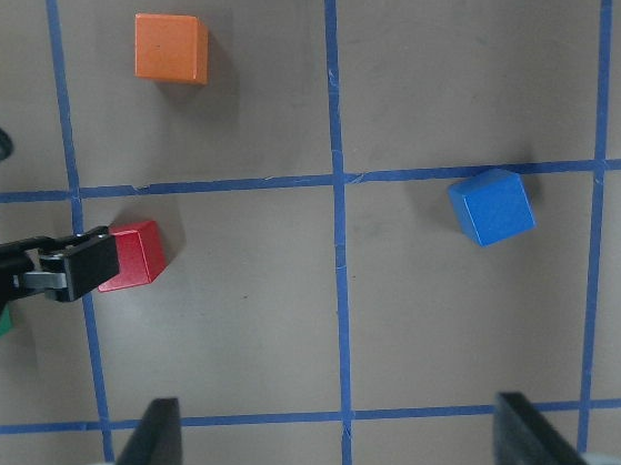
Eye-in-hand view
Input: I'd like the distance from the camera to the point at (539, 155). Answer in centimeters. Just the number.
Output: 47.0
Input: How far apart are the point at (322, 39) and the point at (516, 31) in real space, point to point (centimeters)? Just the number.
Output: 16.7
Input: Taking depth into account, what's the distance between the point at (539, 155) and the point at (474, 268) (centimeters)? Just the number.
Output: 11.7
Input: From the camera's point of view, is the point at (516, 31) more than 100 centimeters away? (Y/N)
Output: N
